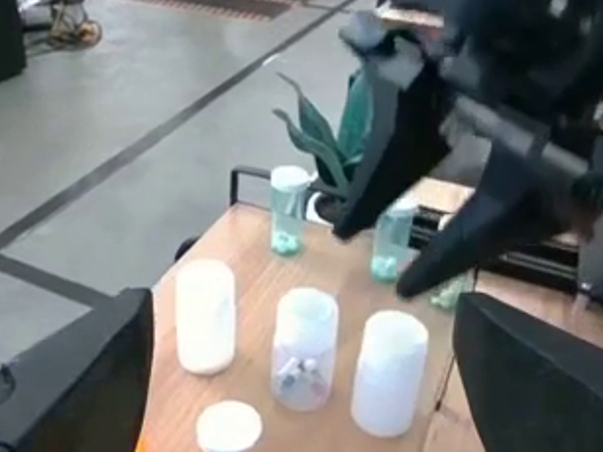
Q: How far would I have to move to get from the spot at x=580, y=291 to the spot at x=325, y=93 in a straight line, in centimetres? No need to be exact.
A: 288 cm
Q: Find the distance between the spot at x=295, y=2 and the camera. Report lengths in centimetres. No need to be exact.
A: 500 cm
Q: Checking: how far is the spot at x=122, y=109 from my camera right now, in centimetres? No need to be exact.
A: 315 cm
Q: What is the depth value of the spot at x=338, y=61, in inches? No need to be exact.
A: 153 in
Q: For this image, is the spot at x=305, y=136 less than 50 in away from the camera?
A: yes
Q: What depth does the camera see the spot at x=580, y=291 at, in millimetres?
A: 686 mm
